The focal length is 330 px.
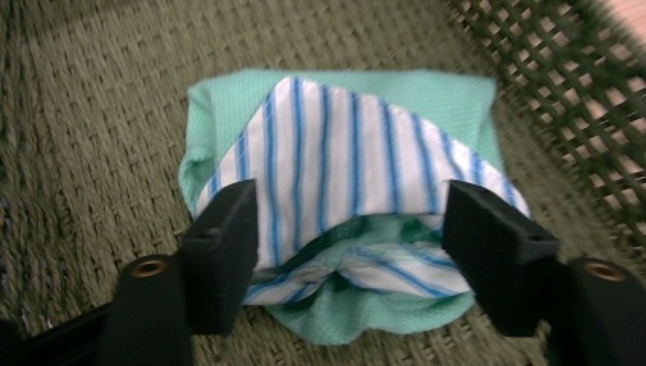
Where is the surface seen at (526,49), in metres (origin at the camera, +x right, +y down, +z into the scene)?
(0.104, -0.067, 0.165)

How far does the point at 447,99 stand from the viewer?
157mm

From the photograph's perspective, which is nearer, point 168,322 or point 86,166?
point 168,322

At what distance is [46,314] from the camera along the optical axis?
0.449 feet

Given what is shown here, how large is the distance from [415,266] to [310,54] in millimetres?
139

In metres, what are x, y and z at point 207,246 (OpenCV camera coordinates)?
(-0.024, 0.013, 0.069)

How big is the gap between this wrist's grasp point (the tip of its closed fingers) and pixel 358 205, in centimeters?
1.8

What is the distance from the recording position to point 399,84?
6.31 inches

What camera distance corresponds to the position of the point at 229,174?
0.142 m

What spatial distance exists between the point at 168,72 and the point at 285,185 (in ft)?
0.379

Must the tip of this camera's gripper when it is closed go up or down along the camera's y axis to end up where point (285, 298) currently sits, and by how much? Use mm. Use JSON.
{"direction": "down", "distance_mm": 42}

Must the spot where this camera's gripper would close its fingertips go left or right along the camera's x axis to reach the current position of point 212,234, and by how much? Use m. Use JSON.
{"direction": "left", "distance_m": 0.034}

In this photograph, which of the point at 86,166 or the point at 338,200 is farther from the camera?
the point at 86,166

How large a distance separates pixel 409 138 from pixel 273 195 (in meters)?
0.063

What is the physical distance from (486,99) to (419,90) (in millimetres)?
34

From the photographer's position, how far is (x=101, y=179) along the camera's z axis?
179 mm

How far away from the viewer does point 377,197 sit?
0.425 feet

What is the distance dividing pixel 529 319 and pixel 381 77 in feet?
0.420

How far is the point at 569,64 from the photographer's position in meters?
0.148

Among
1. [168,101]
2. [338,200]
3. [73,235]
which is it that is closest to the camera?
[338,200]

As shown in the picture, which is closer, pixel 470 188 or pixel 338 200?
pixel 470 188

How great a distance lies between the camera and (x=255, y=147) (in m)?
0.150

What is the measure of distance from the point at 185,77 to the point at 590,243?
0.786 feet

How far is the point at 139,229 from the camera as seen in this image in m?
0.170

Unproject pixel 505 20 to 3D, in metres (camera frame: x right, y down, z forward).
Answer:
(0.095, -0.084, 0.169)

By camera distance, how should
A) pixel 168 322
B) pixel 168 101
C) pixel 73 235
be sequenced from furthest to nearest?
pixel 168 101 > pixel 73 235 > pixel 168 322

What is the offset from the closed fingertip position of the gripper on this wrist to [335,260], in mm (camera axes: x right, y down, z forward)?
(-5, 25, 20)
